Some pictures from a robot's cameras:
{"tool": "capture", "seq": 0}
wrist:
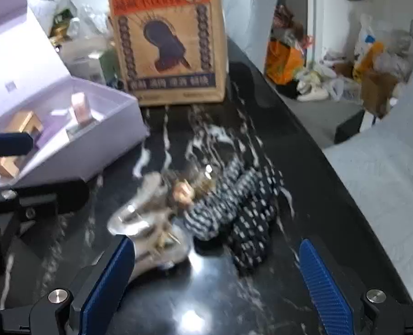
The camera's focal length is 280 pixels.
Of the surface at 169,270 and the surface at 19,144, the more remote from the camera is the surface at 169,270.
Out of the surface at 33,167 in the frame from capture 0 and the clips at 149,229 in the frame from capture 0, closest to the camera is the clips at 149,229 in the frame from capture 0.
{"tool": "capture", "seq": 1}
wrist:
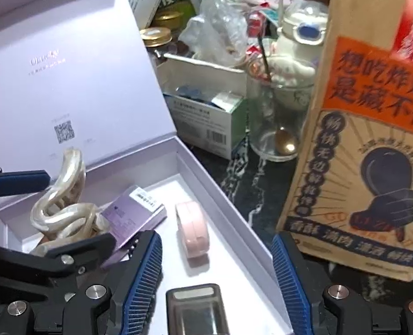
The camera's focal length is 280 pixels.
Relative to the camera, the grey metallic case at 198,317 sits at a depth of 18.1cm.
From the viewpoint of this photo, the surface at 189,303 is 19.0cm away.
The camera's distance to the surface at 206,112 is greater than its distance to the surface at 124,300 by 24.2cm.
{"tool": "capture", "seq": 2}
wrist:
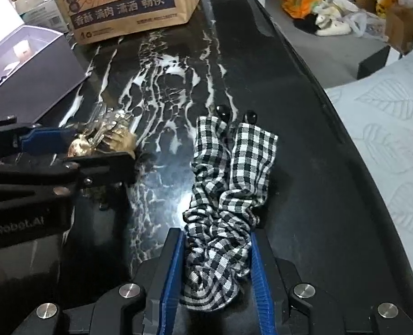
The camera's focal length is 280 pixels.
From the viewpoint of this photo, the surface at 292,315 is 6.8cm away.
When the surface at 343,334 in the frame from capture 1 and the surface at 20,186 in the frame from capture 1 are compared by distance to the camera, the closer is the surface at 343,334 in the frame from capture 1.
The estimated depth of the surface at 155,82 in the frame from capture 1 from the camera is 28.8cm.
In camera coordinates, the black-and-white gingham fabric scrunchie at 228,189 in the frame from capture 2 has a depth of 12.9cm.
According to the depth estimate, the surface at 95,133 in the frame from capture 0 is 31.0cm from the camera.
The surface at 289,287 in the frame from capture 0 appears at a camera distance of 19.8cm.
